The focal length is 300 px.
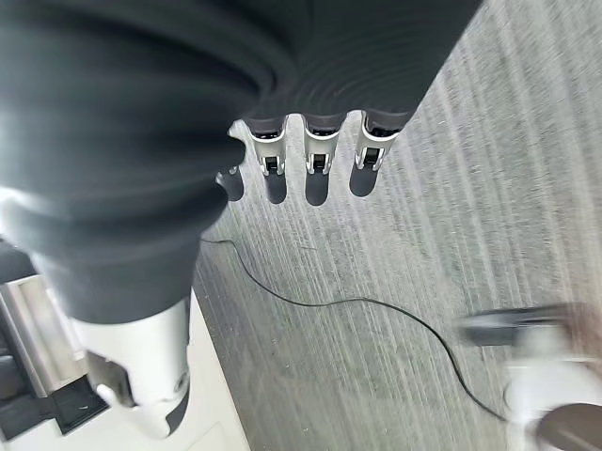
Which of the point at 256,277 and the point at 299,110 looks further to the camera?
the point at 256,277

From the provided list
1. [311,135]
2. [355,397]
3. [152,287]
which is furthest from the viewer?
[355,397]

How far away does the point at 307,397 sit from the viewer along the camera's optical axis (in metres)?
1.117

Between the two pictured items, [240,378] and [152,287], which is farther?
[240,378]

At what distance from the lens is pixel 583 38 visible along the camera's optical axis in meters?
0.467

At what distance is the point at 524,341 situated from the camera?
0.638 metres

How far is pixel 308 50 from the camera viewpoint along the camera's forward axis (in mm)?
62

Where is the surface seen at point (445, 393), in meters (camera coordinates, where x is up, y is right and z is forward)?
(-0.396, 0.415, 0.786)

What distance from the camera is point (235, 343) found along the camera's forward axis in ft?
4.294

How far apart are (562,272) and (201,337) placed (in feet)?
4.338

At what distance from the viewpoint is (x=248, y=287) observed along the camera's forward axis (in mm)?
1157

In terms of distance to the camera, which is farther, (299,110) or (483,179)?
(483,179)

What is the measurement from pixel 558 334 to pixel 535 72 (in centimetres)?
50.0

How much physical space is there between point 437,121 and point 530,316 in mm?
449

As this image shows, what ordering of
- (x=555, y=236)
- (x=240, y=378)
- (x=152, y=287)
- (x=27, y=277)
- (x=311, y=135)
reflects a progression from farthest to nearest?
(x=240, y=378), (x=27, y=277), (x=555, y=236), (x=311, y=135), (x=152, y=287)

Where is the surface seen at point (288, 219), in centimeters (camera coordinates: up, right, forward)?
(7.4, 0.4, 95.3)

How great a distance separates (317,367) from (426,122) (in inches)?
32.66

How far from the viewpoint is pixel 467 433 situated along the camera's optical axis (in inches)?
30.48

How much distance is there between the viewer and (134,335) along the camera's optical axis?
0.071m

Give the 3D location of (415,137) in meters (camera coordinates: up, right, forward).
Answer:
(0.235, 0.286, 0.665)

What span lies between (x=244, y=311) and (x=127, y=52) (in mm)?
1219

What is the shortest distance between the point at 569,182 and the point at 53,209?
2.401 ft

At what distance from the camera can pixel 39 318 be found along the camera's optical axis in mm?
756
